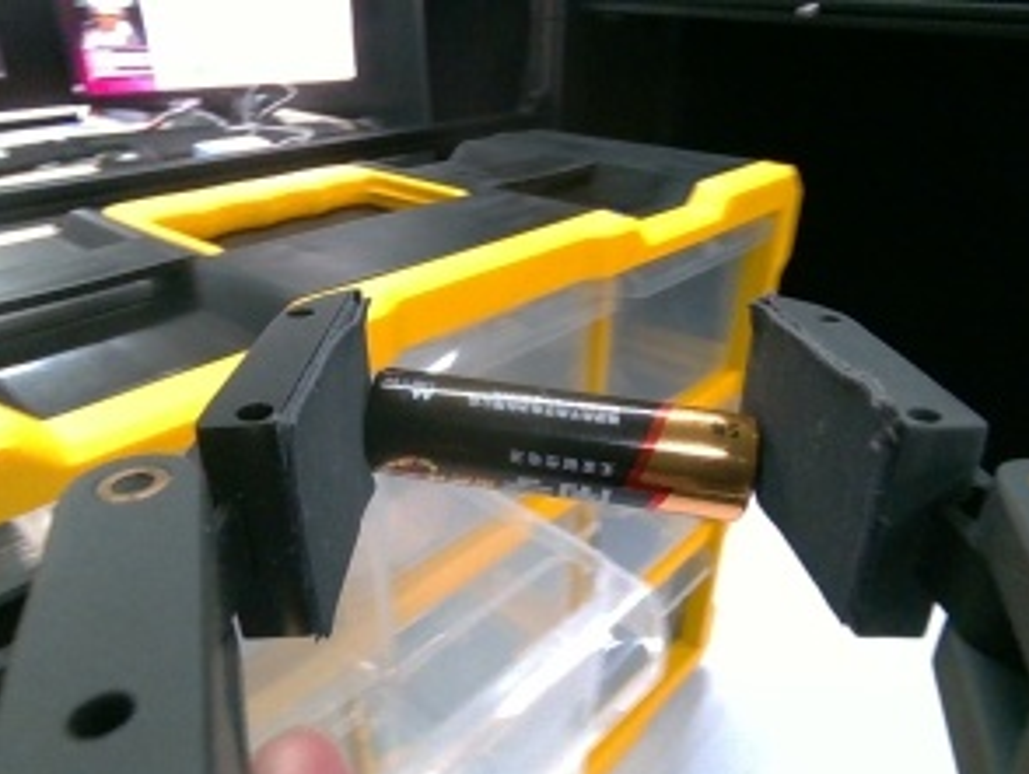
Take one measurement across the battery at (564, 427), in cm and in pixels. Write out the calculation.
Actual size ≈ 1.5 cm
Edge pixels: (555, 485), (570, 392)
Size in pixels = sqrt((570 - 555)^2 + (485 - 392)^2) = 94 px
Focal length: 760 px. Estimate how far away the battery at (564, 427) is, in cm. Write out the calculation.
Depth = focal length * actual size / size in pixels = 760 * 1.5 / 94 = 12.1 cm
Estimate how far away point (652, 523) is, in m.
0.378
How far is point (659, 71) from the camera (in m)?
1.427
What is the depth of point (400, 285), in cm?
19.5
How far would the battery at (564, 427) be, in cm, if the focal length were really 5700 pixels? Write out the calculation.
Depth = focal length * actual size / size in pixels = 5700 * 1.5 / 94 = 91.0 cm
